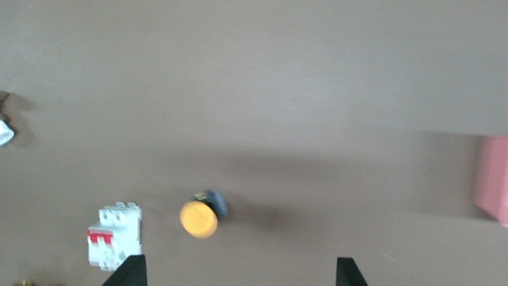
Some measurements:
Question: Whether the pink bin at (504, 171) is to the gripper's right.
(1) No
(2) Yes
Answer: (2)

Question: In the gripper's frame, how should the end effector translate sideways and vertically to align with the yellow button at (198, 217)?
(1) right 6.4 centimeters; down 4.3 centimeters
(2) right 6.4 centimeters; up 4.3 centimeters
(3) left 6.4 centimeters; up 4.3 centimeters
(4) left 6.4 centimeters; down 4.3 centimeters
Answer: (4)

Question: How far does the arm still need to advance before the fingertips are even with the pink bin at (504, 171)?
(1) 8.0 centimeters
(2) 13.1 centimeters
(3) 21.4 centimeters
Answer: (3)

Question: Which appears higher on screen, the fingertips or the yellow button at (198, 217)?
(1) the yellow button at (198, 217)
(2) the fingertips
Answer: (1)

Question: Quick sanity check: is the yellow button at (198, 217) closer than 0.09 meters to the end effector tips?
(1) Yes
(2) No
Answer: (2)

